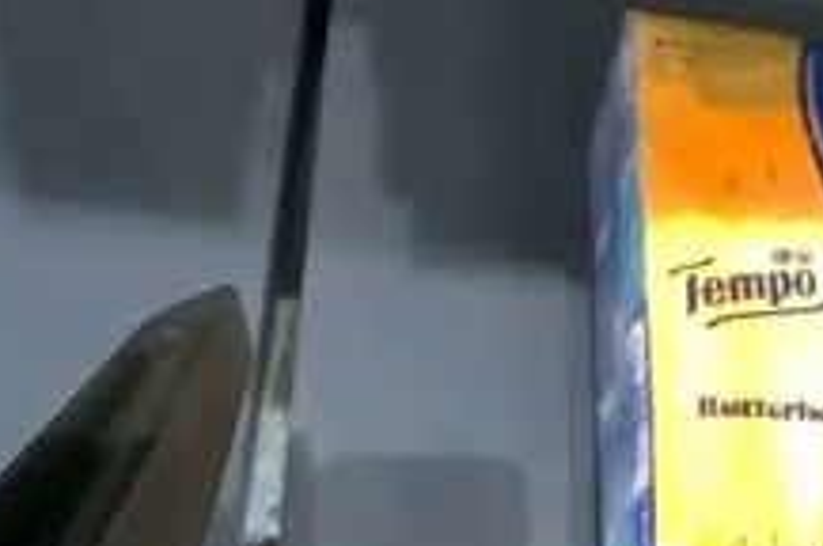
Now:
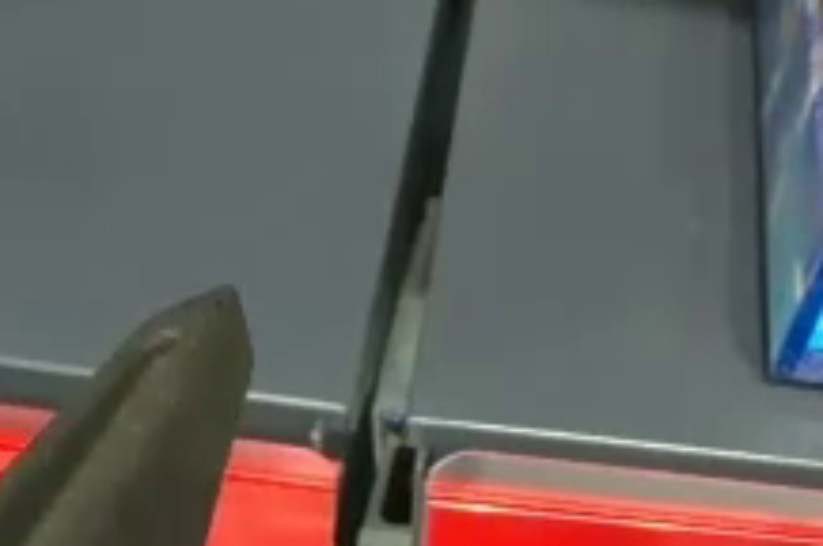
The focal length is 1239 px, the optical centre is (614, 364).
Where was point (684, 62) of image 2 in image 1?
[520, 350]
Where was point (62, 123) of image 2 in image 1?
out of view
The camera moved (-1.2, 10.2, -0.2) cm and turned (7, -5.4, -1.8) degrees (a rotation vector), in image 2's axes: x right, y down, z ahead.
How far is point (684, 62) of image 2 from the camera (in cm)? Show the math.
Match in image 1: (520, 350)
Lens distortion: small
Corrected for the turn = (520, 350) rotated by (-7, 5.4, 1.8) degrees = (635, 501)
Disparity in y = 501 - 62 = 439 px
Pixels from centre = 501 - 364 = 137 px
Depth = (focal length * move down - pixels from centre * move ahead) / disparity = (1239 * 10.2 - 137 * (-0.2)) / 439 = (12637.8 - (-27.4)) / 439 = 12665.2 / 439 = 28.9 cm
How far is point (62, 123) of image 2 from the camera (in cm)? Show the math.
Match in image 1: out of view, so can't triangulate
Depth by eye ~ 25.0 cm
